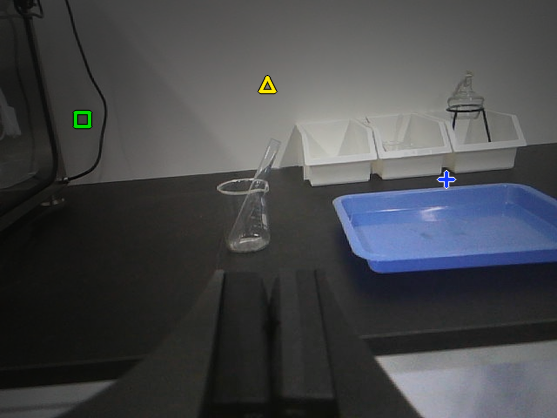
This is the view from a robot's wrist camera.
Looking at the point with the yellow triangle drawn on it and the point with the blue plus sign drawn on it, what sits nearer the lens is the point with the blue plus sign drawn on it.
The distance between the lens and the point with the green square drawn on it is 1.099 metres.
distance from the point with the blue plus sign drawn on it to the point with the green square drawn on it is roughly 0.884 metres
